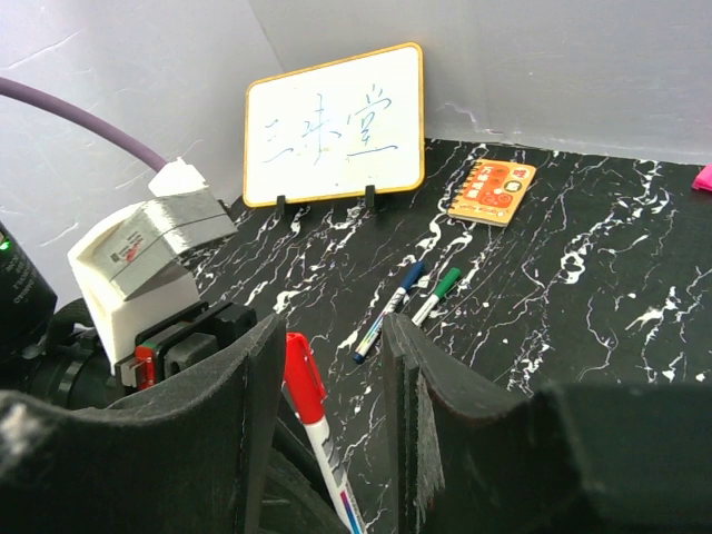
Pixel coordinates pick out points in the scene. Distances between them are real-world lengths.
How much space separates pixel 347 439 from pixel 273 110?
516 millimetres

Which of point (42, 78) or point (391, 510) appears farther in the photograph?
point (42, 78)

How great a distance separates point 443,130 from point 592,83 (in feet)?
0.729

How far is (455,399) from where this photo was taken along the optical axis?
7.1 cm

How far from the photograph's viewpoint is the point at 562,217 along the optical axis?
0.501 metres

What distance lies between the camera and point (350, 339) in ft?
1.632

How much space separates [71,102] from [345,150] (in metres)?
0.376

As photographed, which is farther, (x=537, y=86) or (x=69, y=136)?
(x=69, y=136)

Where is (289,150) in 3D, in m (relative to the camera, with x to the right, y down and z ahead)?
(-0.104, -0.186, 0.677)

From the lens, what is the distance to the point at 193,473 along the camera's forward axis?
6.3 cm

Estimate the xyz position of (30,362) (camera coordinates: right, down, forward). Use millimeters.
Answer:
(-155, 43, 205)

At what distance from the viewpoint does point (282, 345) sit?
14.6 centimetres

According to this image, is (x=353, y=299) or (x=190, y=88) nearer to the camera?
(x=353, y=299)

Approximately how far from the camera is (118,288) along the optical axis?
0.554 ft

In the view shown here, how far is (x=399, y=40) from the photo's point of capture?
624 millimetres

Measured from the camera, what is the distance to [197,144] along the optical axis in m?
0.730

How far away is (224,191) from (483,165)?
45.8cm

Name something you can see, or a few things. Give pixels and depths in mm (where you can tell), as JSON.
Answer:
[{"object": "yellow-framed whiteboard", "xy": [334, 122], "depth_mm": 648}, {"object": "blue-capped pen", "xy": [389, 307]}, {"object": "orange notepad", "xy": [493, 191], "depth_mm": 551}, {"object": "green-capped pen", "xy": [436, 295], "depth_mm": 484}]
